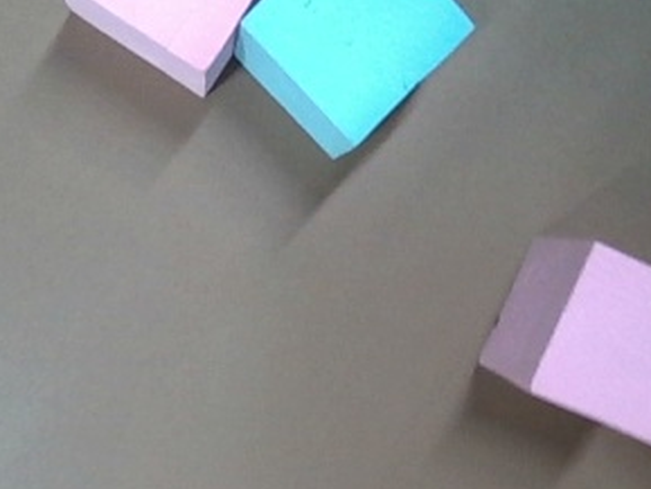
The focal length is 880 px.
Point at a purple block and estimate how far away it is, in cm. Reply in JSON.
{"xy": [602, 334], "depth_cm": 32.2}
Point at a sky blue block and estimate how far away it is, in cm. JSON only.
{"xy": [357, 25], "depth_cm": 30.1}
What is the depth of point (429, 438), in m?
0.389
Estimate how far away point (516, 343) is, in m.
0.350
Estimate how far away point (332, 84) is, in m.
0.303
